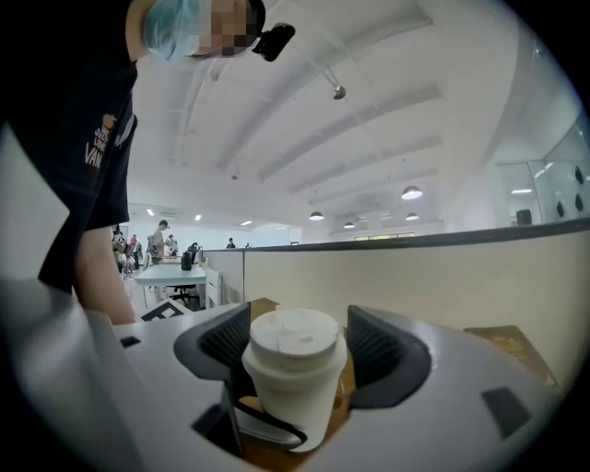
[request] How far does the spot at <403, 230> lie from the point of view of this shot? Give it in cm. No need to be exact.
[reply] About 480 cm from the camera.
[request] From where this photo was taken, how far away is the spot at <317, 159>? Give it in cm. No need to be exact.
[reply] It's roughly 355 cm from the lens.
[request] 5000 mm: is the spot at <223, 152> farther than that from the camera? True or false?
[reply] false
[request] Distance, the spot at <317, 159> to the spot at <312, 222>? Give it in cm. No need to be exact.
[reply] About 321 cm.
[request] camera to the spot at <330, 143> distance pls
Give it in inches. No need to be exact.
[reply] Roughly 118 in.
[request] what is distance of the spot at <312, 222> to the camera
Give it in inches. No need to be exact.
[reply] 251 in or so.
